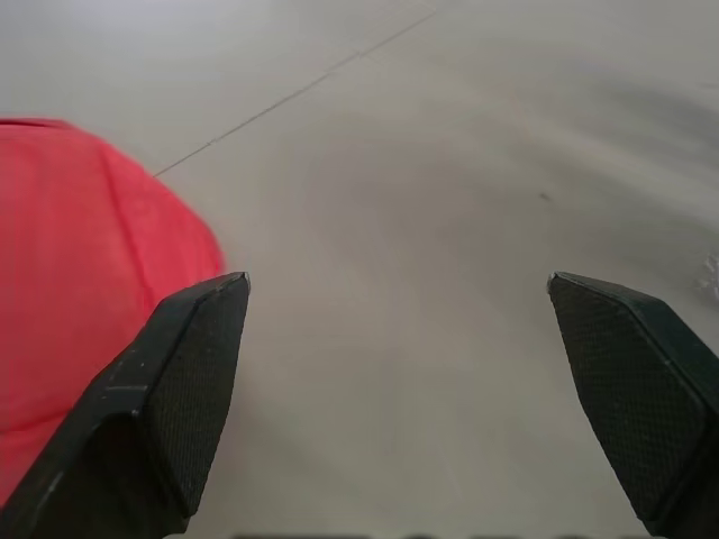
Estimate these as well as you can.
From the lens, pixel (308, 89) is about 31 centimeters away.
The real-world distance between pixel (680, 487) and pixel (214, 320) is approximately 8 centimeters.
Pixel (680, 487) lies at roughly 6 centimeters from the camera.
